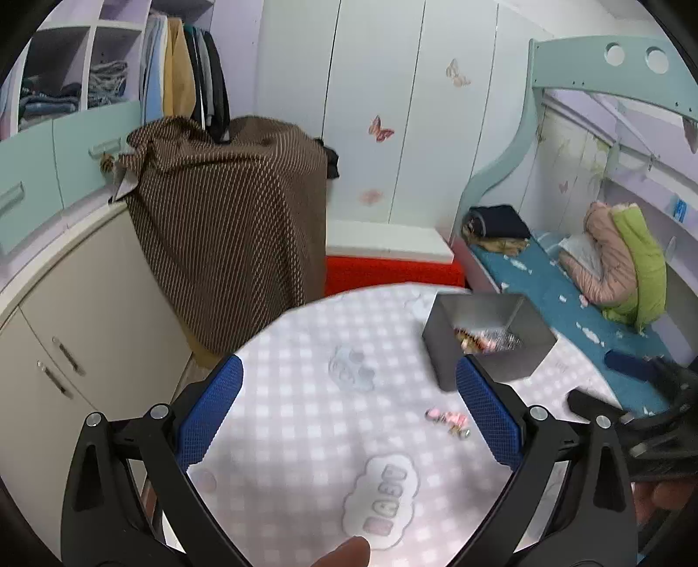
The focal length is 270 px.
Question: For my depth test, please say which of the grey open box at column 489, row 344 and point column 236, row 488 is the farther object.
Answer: grey open box at column 489, row 344

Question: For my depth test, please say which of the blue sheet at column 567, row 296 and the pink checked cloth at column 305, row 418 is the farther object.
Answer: blue sheet

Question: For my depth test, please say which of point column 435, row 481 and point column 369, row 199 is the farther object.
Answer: point column 369, row 199

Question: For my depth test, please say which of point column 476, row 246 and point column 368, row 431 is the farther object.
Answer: point column 476, row 246

